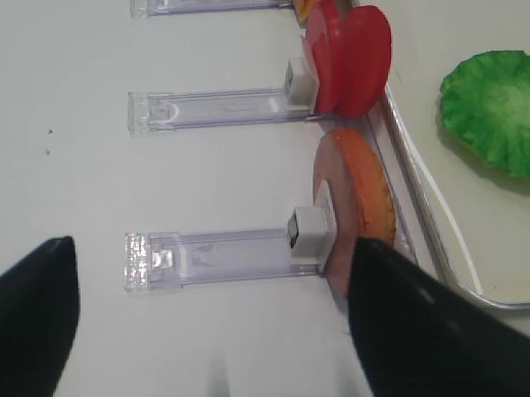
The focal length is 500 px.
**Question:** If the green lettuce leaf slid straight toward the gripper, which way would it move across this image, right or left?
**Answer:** left

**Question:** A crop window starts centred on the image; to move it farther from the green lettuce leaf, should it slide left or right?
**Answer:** left

